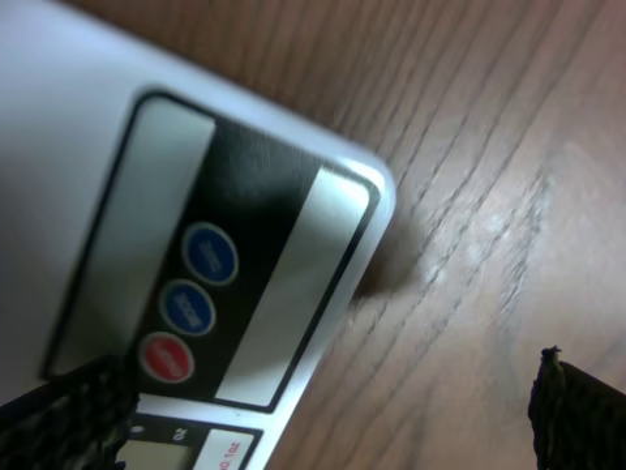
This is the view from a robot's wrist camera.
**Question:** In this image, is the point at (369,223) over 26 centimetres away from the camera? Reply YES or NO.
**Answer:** NO

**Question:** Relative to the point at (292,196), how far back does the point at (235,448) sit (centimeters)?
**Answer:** 2.2 centimetres

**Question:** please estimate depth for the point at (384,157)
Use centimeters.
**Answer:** 11.4 centimetres

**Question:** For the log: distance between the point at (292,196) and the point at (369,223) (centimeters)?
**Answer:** 2.1 centimetres

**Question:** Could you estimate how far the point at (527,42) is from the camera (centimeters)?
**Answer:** 11.0 centimetres

